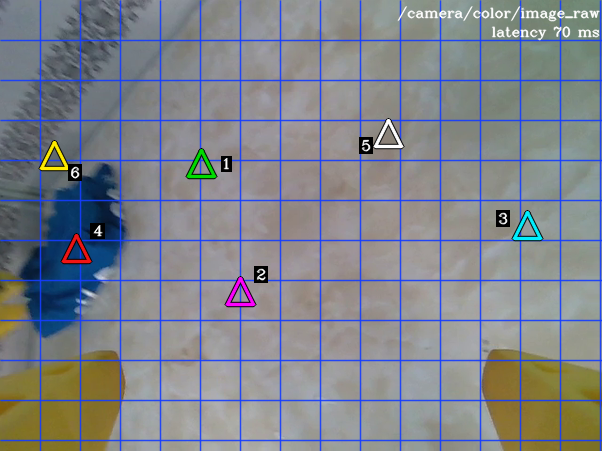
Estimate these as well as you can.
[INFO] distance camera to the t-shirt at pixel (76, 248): 19.6 inches
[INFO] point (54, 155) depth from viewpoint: 29.6 inches
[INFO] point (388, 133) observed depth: 10.2 inches
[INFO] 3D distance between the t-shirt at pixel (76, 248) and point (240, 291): 11.8 inches
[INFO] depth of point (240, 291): 13.1 inches
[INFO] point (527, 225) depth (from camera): 7.7 inches
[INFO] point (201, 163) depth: 16.2 inches
